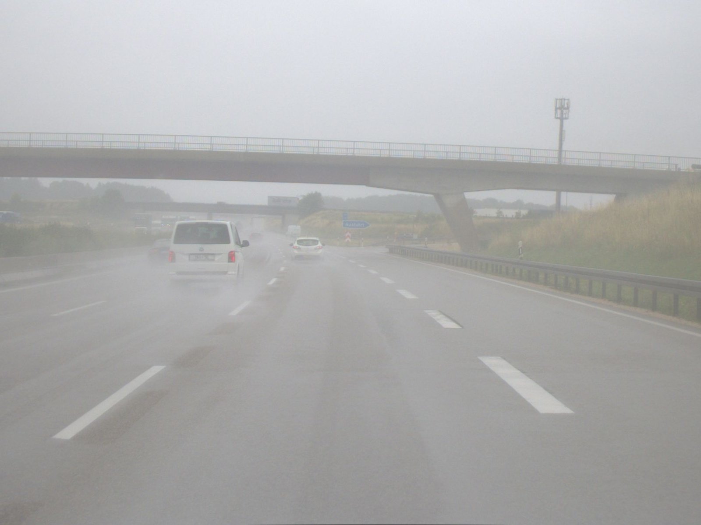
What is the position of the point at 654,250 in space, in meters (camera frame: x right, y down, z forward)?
(11.01, -0.45, 54.31)

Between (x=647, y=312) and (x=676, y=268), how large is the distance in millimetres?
17999

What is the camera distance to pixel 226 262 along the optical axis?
38.8 meters

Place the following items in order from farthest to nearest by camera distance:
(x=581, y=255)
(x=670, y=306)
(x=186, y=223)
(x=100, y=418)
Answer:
1. (x=581, y=255)
2. (x=186, y=223)
3. (x=670, y=306)
4. (x=100, y=418)

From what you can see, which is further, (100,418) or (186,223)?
(186,223)

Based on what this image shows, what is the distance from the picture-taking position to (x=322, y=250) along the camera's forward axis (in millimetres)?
79825

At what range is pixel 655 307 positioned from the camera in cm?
3389

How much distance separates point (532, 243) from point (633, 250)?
7555 millimetres

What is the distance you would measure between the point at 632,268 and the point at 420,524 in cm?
4666

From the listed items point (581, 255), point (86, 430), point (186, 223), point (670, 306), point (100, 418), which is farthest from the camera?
point (581, 255)

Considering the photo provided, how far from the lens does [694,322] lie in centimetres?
2686

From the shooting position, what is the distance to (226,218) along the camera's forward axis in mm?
38902

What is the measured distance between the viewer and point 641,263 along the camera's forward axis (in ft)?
176

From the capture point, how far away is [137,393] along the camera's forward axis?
573 inches

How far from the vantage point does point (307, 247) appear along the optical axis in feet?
262

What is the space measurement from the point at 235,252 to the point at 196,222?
1268 millimetres

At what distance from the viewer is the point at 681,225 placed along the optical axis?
56.0 meters

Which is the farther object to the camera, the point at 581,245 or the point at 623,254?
the point at 581,245

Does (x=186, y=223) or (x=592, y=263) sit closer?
(x=186, y=223)

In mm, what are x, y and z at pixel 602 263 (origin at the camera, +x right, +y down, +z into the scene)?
(10117, 42, 60204)

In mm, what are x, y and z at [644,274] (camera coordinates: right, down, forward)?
(10187, 396, 51843)

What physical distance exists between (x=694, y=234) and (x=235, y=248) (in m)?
19.5

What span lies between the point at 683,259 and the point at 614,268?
7.03 metres
